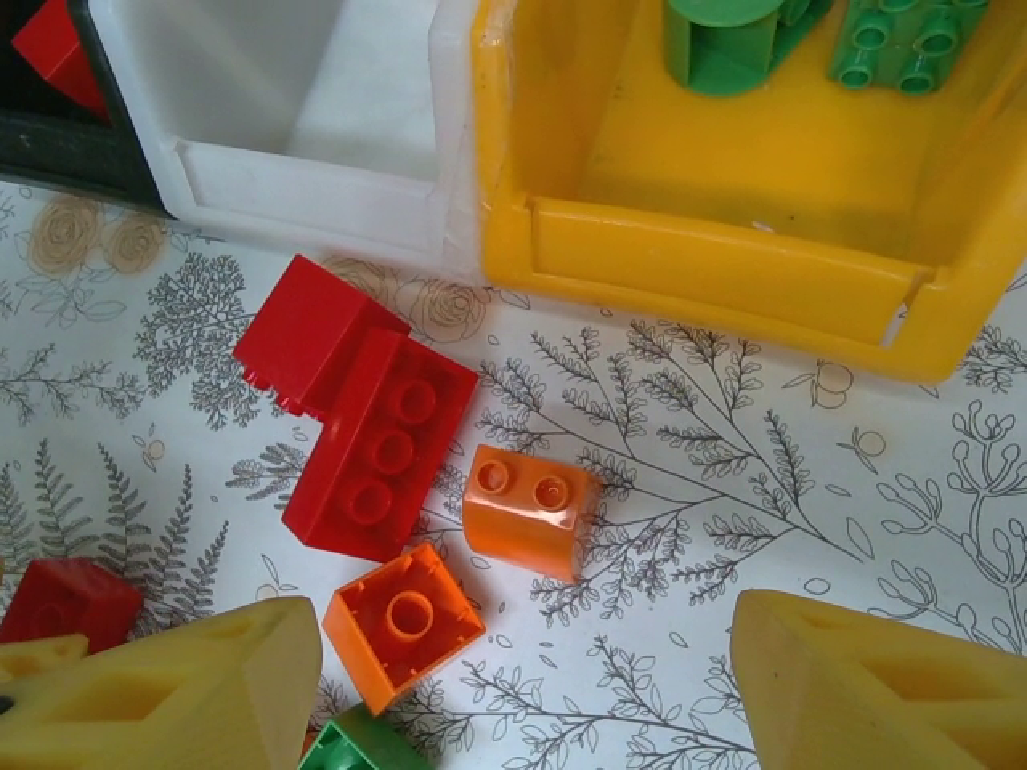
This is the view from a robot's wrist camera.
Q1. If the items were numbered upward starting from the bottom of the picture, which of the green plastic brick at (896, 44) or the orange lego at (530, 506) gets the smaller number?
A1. The orange lego

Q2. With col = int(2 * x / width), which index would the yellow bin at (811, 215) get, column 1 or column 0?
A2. Column 1

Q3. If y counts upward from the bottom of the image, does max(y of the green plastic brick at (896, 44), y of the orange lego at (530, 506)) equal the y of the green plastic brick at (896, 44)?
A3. Yes

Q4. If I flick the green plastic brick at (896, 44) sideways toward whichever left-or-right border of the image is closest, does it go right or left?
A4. Right

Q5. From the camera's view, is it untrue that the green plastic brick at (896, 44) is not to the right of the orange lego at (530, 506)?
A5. Yes

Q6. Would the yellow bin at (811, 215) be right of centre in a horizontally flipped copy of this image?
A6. No

